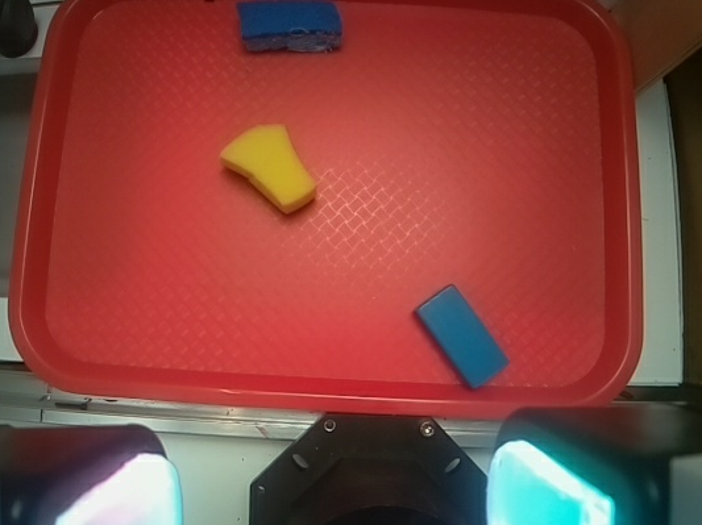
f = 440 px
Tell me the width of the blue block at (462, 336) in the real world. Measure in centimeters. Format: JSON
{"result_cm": 3.1}

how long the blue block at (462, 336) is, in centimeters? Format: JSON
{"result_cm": 6.3}

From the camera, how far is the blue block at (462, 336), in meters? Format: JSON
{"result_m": 0.270}

